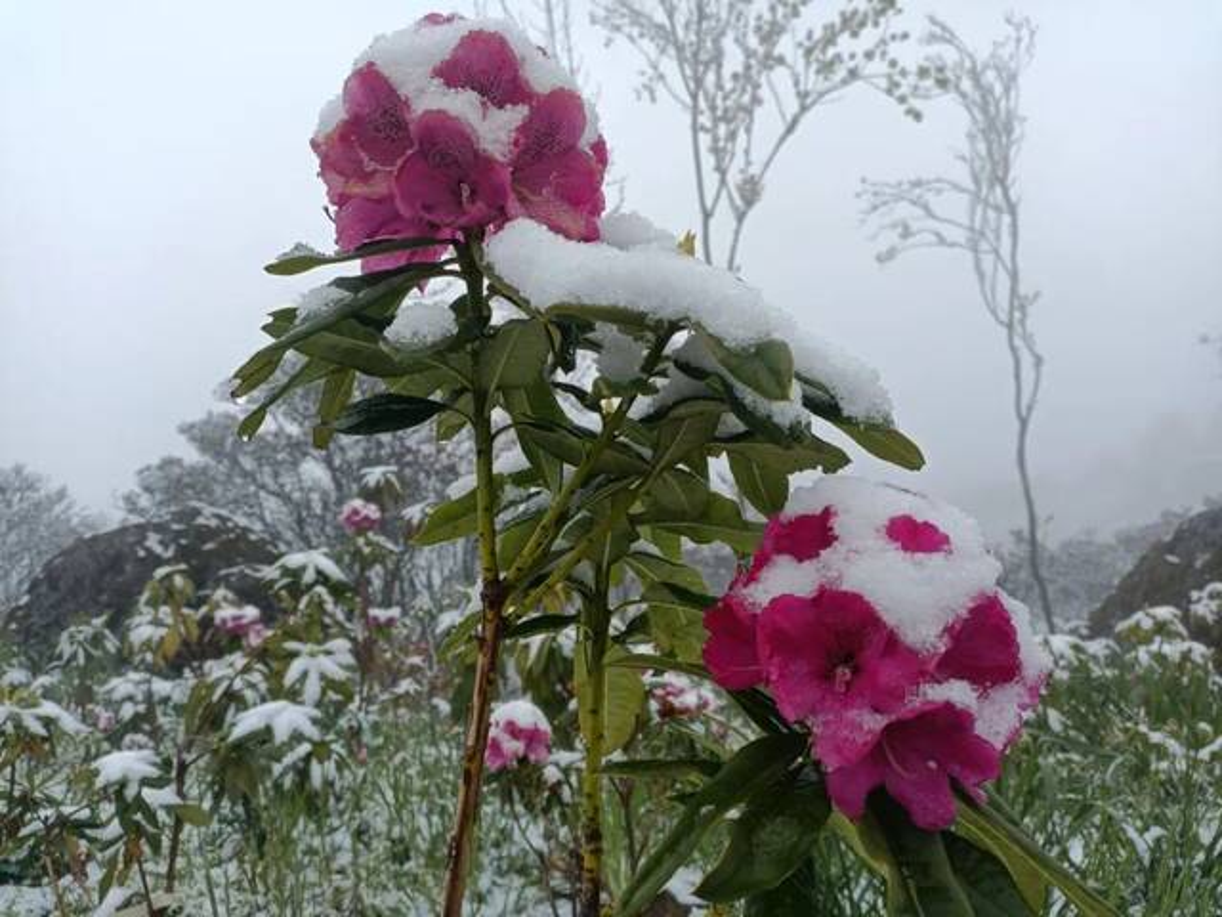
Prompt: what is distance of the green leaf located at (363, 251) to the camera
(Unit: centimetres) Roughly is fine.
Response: 61 centimetres

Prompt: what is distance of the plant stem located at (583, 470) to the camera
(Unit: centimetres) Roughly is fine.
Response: 61 centimetres

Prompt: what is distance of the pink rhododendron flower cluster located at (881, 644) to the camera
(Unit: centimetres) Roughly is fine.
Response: 54 centimetres

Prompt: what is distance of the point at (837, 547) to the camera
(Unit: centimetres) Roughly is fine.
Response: 58 centimetres

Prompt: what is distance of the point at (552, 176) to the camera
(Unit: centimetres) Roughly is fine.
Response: 63 centimetres

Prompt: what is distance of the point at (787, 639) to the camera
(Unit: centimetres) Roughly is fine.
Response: 56 centimetres

